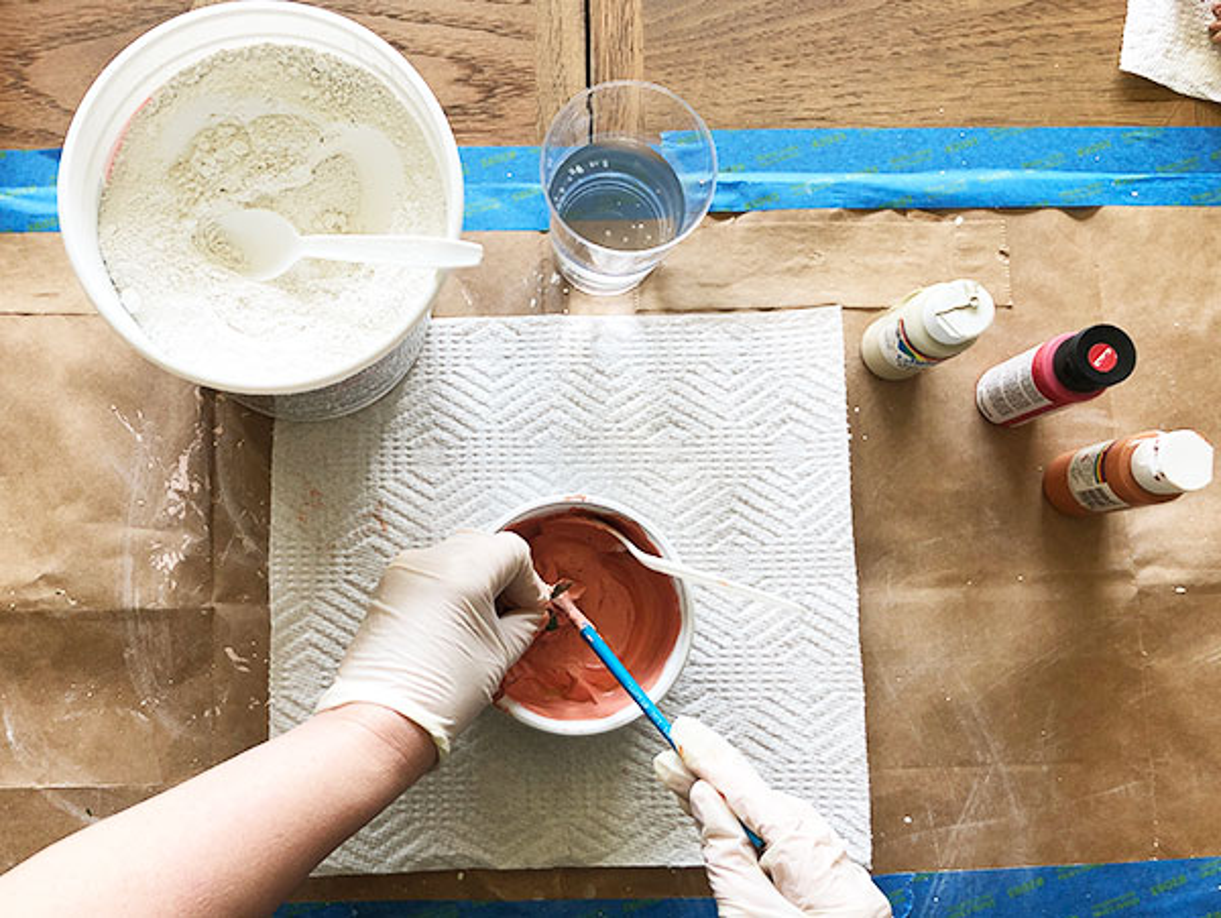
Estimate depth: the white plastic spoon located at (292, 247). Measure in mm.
From where the picture was taken, the white plastic spoon located at (292, 247) is about 600 millimeters away.
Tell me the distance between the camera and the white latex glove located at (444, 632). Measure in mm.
The white latex glove located at (444, 632) lies at roughly 609 millimeters from the camera.
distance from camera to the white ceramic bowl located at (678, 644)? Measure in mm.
The camera is separated from the white ceramic bowl located at (678, 644) by 633 millimeters.
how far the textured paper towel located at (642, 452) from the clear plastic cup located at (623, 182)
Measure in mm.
Measured in 3D, the distance from the textured paper towel located at (642, 452) to the clear plastic cup located at (623, 182) is 127 millimeters.
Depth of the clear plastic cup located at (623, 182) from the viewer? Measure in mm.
From the lens, the clear plastic cup located at (623, 182) is about 682 millimeters away.
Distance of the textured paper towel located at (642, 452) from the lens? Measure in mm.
In camera coordinates, the textured paper towel located at (642, 452) has a depth of 681 millimeters.
